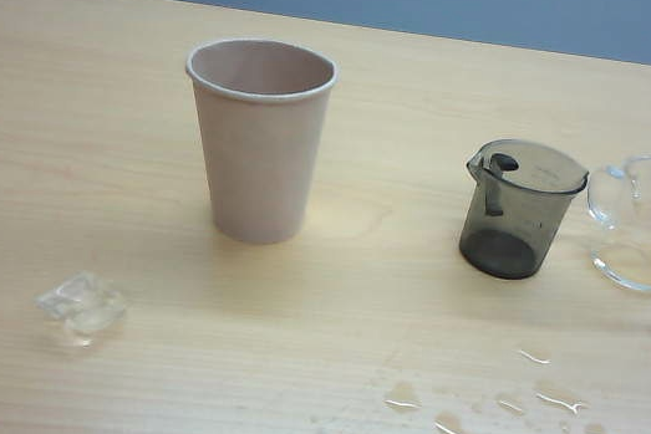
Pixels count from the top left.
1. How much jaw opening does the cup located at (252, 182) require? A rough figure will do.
Around 60 mm across.
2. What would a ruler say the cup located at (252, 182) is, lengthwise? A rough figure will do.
I'd put the cup located at (252, 182) at 109 mm.
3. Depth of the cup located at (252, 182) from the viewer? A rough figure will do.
I'd estimate 290 mm.
